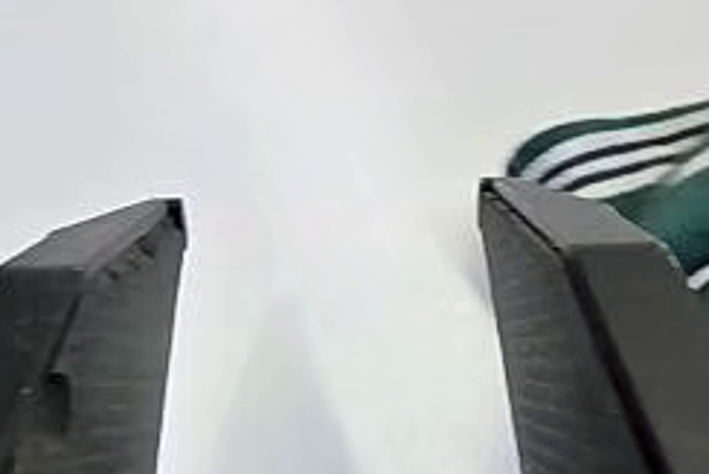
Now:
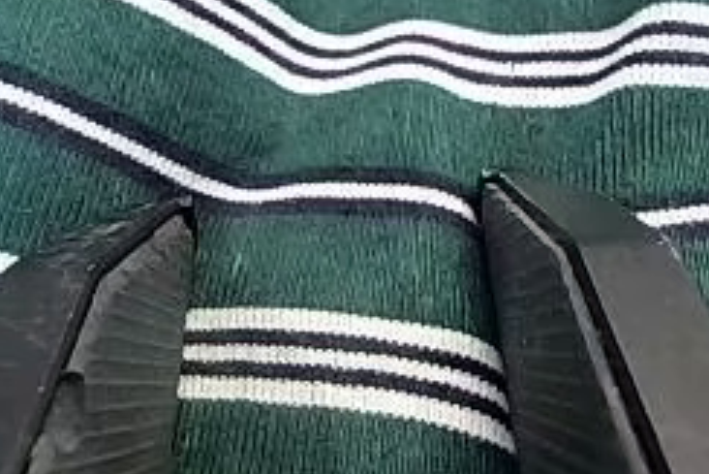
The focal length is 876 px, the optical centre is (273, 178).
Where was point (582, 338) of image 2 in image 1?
on the gripper
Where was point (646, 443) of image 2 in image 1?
on the gripper
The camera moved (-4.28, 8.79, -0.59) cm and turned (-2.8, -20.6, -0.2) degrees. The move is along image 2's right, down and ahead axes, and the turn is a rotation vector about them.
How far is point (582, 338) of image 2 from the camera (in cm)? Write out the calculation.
Match in image 1: it moves with the camera, so can't triangulate
Depth: about 6.7 cm
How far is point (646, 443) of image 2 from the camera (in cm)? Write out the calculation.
Match in image 1: it moves with the camera, so can't triangulate
Depth: about 5.9 cm
